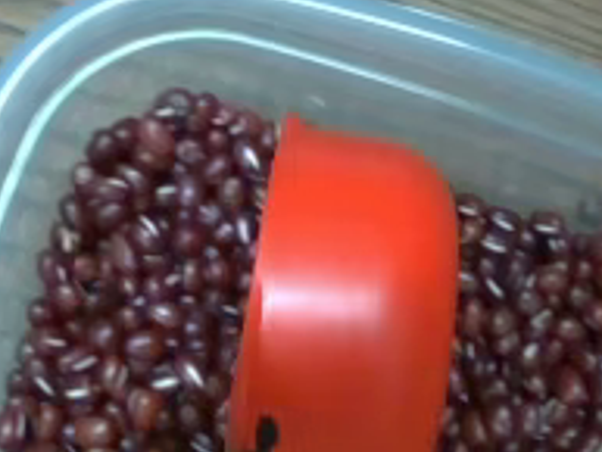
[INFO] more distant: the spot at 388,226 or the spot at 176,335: the spot at 176,335
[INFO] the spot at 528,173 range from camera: 18.5 cm
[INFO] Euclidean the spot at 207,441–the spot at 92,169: 5.2 cm
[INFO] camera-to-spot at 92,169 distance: 17.7 cm
